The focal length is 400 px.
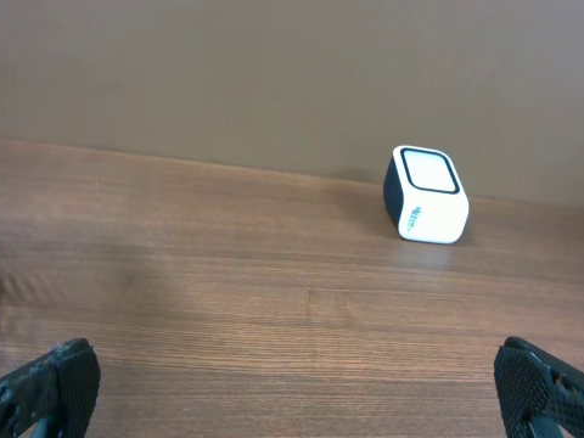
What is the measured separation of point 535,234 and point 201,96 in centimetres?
53.8

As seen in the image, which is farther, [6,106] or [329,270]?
[6,106]

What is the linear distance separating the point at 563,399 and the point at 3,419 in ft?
0.323

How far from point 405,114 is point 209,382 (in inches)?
18.89

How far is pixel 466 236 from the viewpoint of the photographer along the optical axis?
54.5 centimetres

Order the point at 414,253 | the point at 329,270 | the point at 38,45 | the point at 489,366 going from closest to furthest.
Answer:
the point at 489,366 < the point at 329,270 < the point at 414,253 < the point at 38,45

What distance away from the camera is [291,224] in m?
0.497

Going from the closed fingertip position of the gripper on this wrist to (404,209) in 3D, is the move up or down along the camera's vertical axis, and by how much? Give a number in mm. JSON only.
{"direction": "up", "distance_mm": 45}

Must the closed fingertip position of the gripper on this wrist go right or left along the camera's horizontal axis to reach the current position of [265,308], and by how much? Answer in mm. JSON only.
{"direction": "left", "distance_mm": 25}

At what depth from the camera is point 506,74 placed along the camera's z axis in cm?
57.5

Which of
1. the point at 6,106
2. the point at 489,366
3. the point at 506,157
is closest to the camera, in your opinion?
the point at 489,366

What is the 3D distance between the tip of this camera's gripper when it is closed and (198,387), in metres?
0.216

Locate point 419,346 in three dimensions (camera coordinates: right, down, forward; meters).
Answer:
(0.114, 0.114, 0.350)

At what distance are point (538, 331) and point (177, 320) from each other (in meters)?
0.354

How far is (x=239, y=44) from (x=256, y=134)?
129mm

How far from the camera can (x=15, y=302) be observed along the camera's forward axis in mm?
322

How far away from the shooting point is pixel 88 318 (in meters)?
0.320

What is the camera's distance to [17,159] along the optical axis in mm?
529

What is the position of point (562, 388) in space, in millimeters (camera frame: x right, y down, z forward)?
(50, 31, 70)

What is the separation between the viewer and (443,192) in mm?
497

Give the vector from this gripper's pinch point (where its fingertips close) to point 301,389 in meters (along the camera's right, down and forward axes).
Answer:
(0.006, 0.094, 0.198)

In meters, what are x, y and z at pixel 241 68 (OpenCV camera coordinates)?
(-0.070, -0.210, 0.553)

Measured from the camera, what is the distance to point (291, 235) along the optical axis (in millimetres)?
477

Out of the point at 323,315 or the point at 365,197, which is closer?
the point at 323,315

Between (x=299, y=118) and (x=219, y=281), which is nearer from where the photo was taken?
(x=219, y=281)

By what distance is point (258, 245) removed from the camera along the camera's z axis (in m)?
0.448

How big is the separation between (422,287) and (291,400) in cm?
20.9
